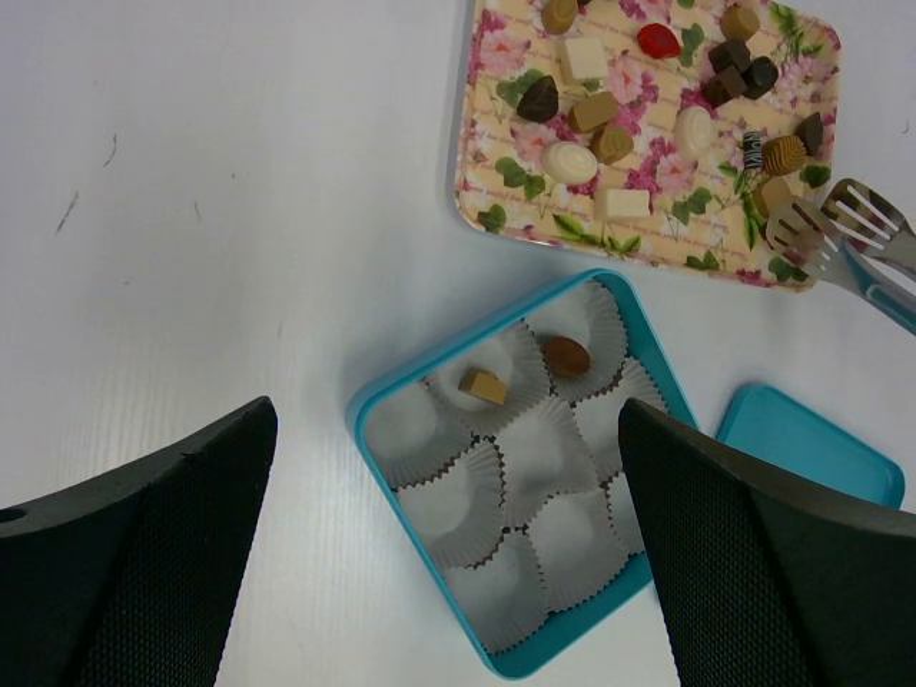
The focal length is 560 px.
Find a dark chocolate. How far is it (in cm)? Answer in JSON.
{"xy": [733, 53], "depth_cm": 39.6}
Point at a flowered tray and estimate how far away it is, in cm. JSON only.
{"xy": [704, 228], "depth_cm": 40.9}
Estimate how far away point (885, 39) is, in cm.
46.2
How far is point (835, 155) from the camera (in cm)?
44.7
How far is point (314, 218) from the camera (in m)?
0.33
